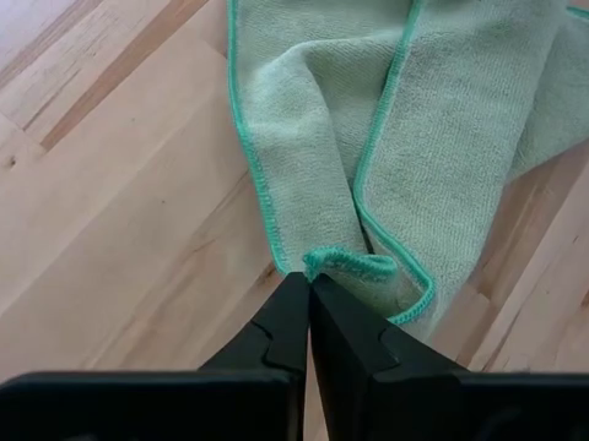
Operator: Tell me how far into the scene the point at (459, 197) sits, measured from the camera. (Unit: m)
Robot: 0.189 metres
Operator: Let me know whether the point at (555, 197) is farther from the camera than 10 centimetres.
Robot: yes
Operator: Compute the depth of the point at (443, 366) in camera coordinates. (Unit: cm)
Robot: 6.1 centimetres
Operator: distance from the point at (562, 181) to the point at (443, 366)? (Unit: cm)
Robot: 26.9 centimetres
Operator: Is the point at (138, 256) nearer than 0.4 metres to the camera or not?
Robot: yes
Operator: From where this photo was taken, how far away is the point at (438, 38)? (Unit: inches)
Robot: 8.1 inches
